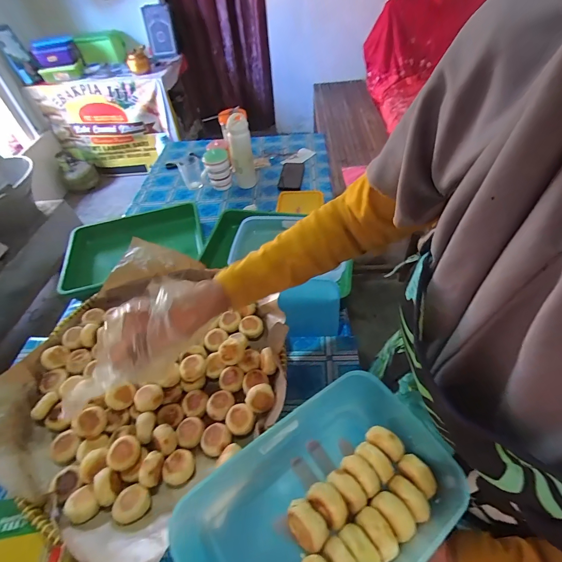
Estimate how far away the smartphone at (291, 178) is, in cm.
109.6
